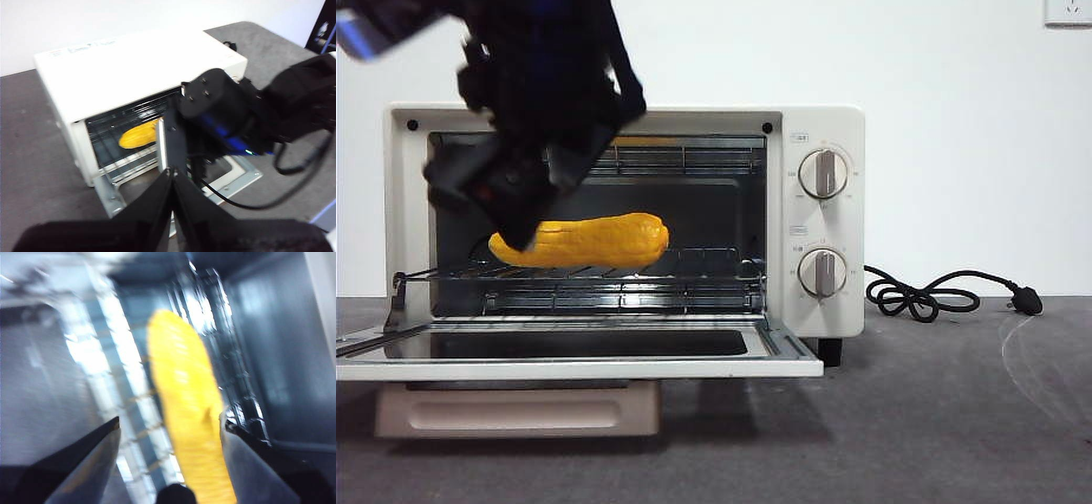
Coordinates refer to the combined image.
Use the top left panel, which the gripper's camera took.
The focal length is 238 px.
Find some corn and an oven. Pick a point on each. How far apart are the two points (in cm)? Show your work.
Corn: at (137, 136), depth ≈ 43.6 cm
Oven: at (132, 63), depth ≈ 43.3 cm
Offset in the image plane ≈ 13.4 cm
Depth offset = 43.6 − 43.3 = 0.3 cm
Straight-line distance = √(offset in the image plane² + depth offset²) = √(13.4² + 0.3²) = 13.4 cm
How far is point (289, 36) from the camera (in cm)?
144.9
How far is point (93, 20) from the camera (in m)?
0.75
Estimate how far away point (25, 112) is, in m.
0.62
